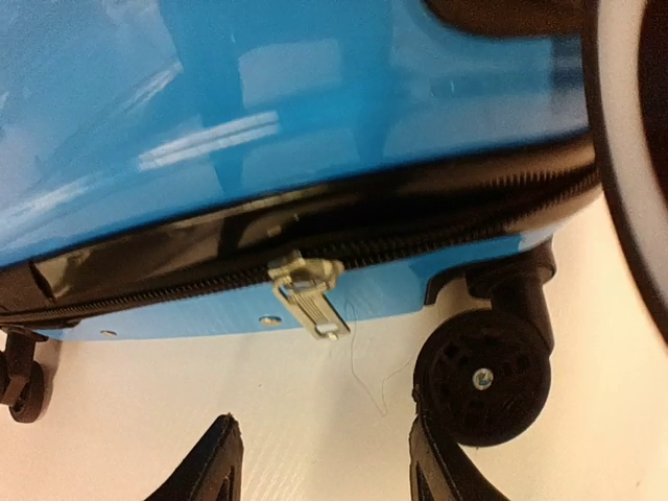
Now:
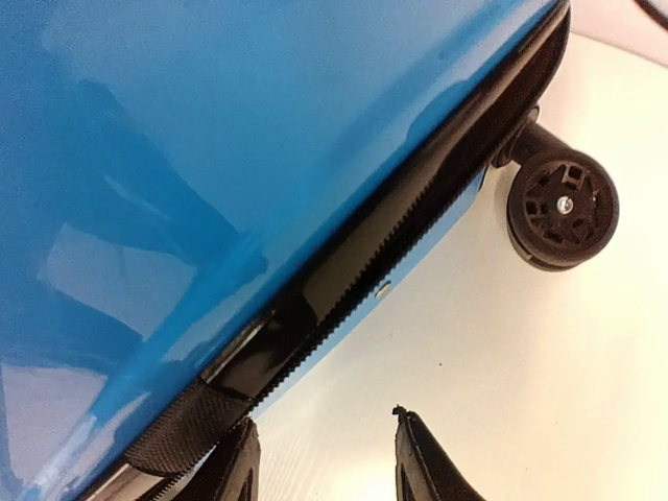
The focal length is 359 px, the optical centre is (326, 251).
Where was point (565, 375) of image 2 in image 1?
hidden
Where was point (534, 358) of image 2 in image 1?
hidden
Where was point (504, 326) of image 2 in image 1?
hidden
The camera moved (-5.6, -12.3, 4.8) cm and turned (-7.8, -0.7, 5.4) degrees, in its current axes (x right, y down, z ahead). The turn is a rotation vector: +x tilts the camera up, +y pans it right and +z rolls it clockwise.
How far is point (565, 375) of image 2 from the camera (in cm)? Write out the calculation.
In image 1: hidden, so can't triangulate
Depth by eye ≈ 15.5 cm
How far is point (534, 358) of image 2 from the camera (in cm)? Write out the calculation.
In image 1: hidden, so can't triangulate
Depth by eye ≈ 16.3 cm
